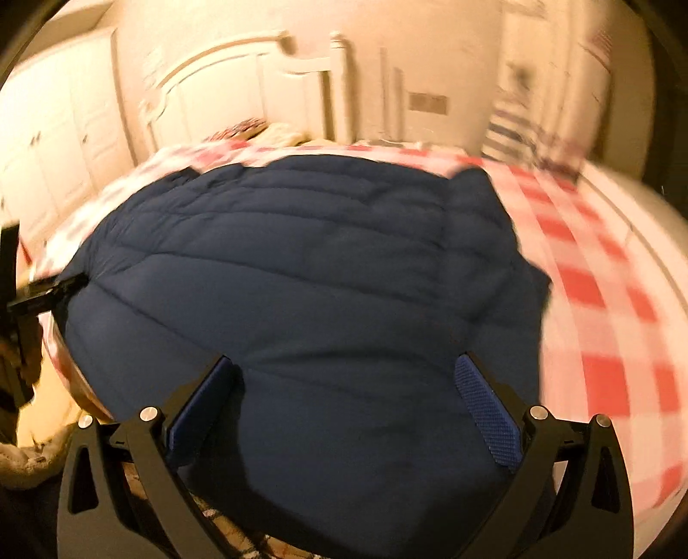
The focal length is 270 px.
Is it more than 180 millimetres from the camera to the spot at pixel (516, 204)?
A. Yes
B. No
A.
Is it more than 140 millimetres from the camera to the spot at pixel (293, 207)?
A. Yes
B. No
A.
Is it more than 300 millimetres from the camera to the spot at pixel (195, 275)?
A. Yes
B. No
B.
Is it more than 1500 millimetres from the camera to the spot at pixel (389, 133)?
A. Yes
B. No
B.
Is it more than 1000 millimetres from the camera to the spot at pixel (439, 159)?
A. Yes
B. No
B.
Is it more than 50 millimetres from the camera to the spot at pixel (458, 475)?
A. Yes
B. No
A.
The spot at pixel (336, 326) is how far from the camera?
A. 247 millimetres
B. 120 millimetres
B.
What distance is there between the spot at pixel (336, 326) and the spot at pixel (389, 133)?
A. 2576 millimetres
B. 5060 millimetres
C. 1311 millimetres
C.
